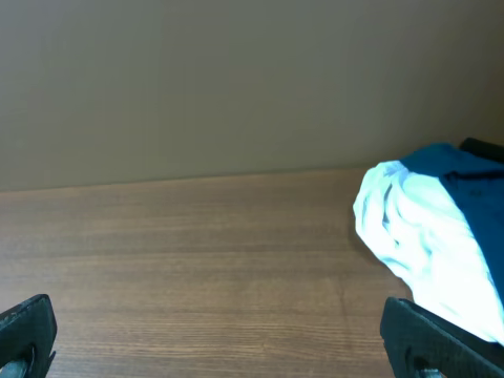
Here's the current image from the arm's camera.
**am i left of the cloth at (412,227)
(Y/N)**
Y

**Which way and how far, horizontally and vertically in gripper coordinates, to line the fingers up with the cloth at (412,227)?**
Go 0.214 meters to the right and 0.133 meters down.

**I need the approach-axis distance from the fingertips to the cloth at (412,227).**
Roughly 0.268 meters ahead of the tips.

